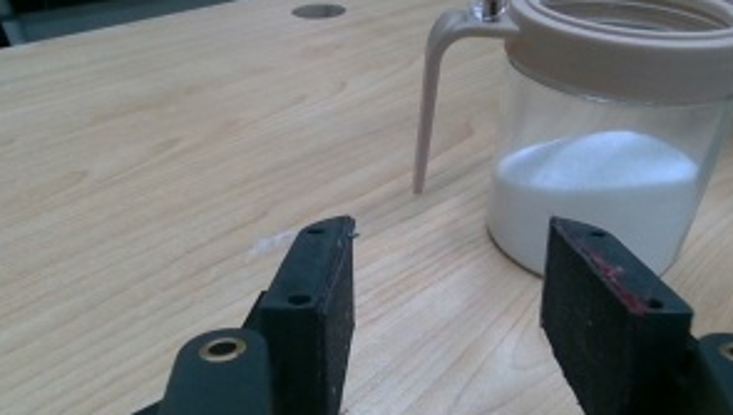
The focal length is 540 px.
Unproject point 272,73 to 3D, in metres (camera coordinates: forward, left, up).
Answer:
(0.384, 0.065, 0.093)

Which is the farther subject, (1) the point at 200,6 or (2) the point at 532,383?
(1) the point at 200,6

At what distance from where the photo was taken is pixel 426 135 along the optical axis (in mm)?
203

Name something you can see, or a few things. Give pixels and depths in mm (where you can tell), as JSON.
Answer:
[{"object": "wire bail leg", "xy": [428, 103]}, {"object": "jar", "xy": [614, 120], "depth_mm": 159}]

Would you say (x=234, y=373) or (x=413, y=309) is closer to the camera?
(x=234, y=373)

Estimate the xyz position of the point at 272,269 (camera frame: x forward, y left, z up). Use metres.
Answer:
(0.213, 0.037, -0.025)

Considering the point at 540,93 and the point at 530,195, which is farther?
the point at 530,195

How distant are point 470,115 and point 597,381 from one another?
256 mm

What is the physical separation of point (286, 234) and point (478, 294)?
0.085 metres

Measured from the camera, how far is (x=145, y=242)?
0.230 metres

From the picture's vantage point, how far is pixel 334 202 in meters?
0.250

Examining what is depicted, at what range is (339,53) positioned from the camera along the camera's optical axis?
0.412 metres

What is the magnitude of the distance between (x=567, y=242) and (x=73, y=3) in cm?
167.7

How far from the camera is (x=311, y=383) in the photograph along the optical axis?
0.074 meters

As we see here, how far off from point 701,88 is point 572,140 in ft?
0.125

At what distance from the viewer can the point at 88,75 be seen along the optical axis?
38.7 cm

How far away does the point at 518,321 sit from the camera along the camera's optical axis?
0.185 meters

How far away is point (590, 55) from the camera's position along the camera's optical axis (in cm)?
15.1
